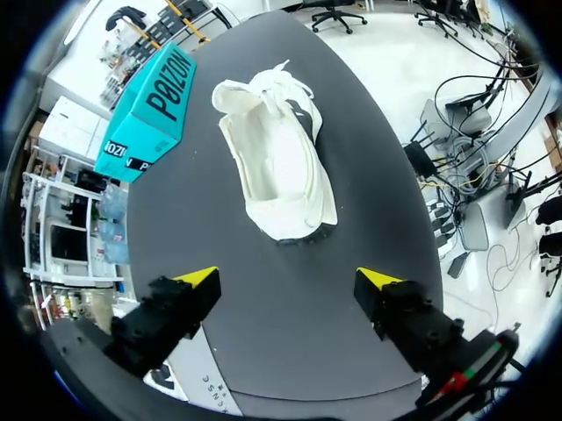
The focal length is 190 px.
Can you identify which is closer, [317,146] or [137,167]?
[317,146]

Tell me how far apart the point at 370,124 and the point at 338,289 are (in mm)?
240

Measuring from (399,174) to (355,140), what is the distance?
0.079 meters

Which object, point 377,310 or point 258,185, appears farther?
point 258,185

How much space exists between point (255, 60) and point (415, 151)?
857mm

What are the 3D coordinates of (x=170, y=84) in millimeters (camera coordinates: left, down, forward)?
(310, -332, 350)

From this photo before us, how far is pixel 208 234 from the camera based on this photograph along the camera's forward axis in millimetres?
294

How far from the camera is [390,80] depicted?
1006 mm

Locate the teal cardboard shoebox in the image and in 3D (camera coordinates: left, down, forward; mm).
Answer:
(145, 105), at (301, -218, 269)

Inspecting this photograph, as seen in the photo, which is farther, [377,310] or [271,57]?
[271,57]

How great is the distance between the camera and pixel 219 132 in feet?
1.092

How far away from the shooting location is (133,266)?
37.5 centimetres

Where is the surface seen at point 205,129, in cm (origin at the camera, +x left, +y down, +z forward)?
(17.4, -16.8, 35.3)

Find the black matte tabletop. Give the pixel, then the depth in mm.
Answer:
(378, 202), 217 mm

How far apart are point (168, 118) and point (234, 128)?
0.305 metres

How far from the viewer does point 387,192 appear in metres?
0.215

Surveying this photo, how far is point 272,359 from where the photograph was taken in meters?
0.218

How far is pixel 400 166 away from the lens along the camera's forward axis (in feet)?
0.702

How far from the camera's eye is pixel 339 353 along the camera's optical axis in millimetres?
190
